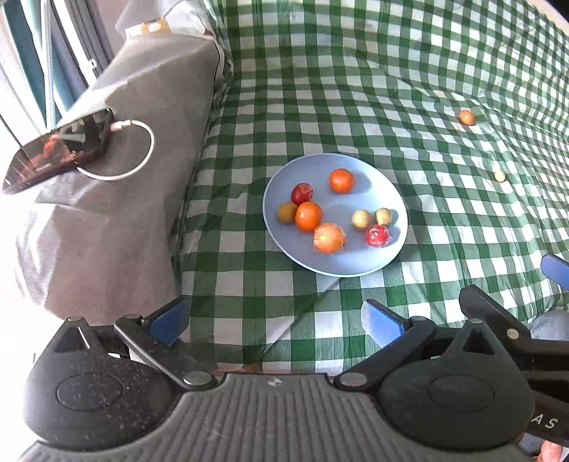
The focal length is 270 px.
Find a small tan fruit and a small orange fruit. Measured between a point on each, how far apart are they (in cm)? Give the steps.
Small tan fruit: at (287, 209), depth ≈ 33.9 cm
Small orange fruit: at (309, 212), depth ≈ 32.2 cm
Offset across the image ≈ 2.7 cm
Depth offset = 33.9 − 32.2 = 1.7 cm
Total distance = √(offset across the image² + depth offset²) = √(2.7² + 1.7²) = 3.2 cm
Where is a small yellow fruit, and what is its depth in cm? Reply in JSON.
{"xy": [384, 217], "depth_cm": 33.7}
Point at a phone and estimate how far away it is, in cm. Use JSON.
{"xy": [74, 145], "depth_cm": 20.2}
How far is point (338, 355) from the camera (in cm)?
27.6
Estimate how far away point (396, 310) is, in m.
0.295
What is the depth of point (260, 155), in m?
0.414
